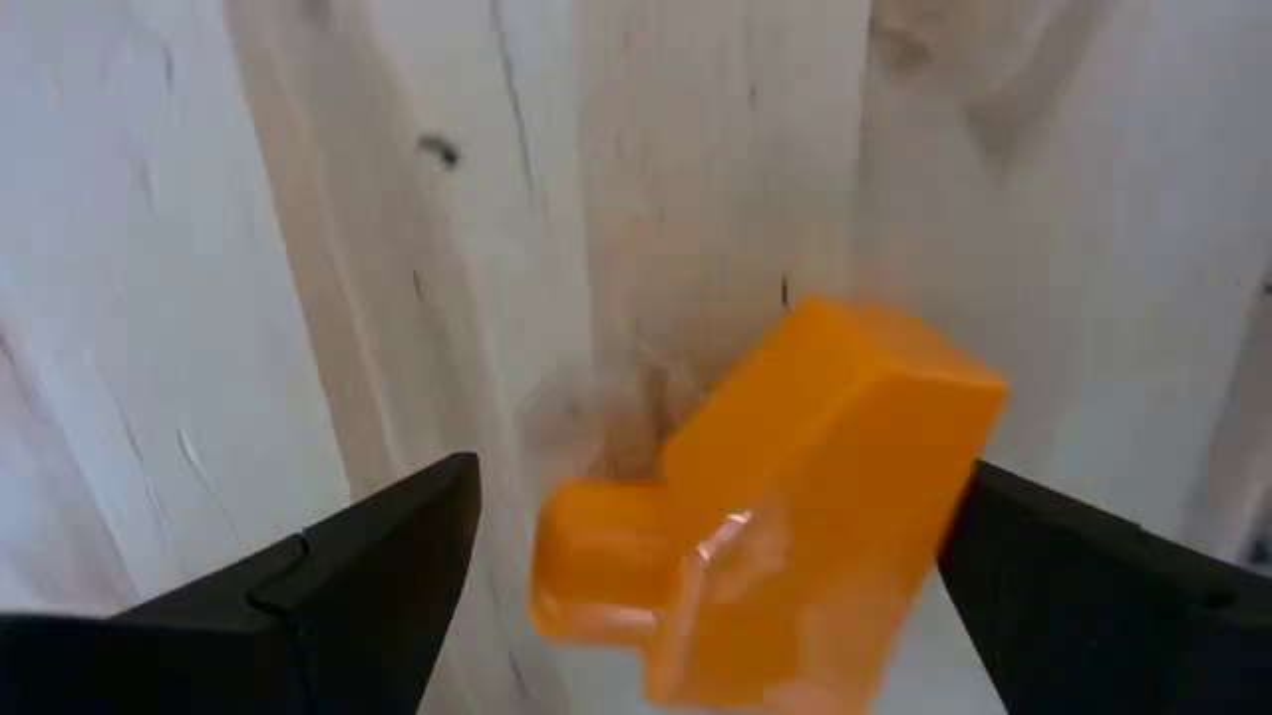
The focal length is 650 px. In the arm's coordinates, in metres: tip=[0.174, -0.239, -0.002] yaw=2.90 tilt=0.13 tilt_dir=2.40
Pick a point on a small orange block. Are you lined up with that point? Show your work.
Small orange block: pixel (740, 565)
Where the gripper would land: (701, 476)
Gap right in the picture ≈ 0.002 m
Gap up in the picture ≈ -0.003 m
Picture right, in the arm's axes = (cos(yaw), sin(yaw)) = (cos(2.90), sin(2.90)) = (-0.971, 0.239)
Picture up, in the arm's axes = (-sin(yaw), cos(yaw)) = (-0.239, -0.971)
Move = gap right × picture right + gap up × picture up = 0.002 × (-0.971, 0.239) + (-0.003) × (-0.239, -0.971) = (-0.001, 0.003) m
Goal = tip + move = (0.174, -0.239) + (-0.001, 0.003) = (0.173, -0.236) m
Distance to move = √((-0.001)² + 0.003²) = 0.003 m
Lined up (within 0.02 m)? 0.003 < 0.02, so yes
